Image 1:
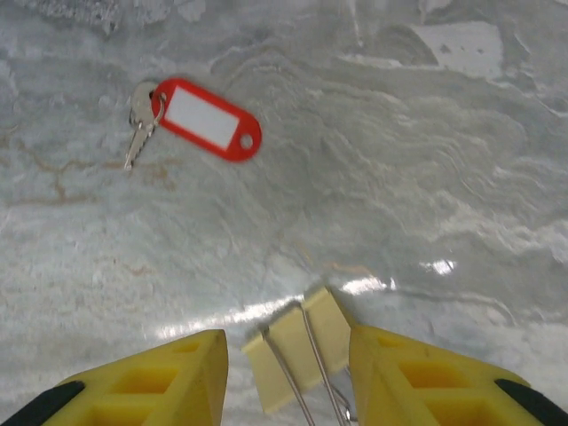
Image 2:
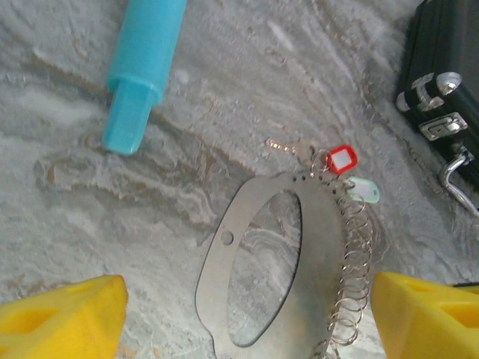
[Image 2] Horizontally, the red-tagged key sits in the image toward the right.
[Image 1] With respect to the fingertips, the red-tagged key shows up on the left side of the frame.
